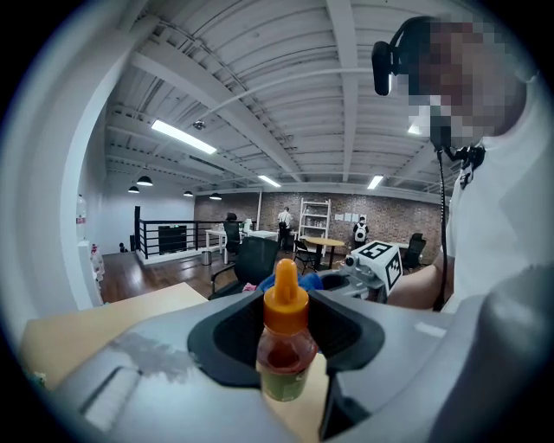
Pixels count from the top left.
> Estimate the distance from the camera to the surface at (x=383, y=182).
12.5 feet
> Give me the depth of the surface at (x=253, y=249).
4.7 feet
> Between the surface at (x=293, y=155) and the surface at (x=320, y=132), how far is it?
3.9 feet
> Quick one: depth of the surface at (x=296, y=198)?
16.4 feet
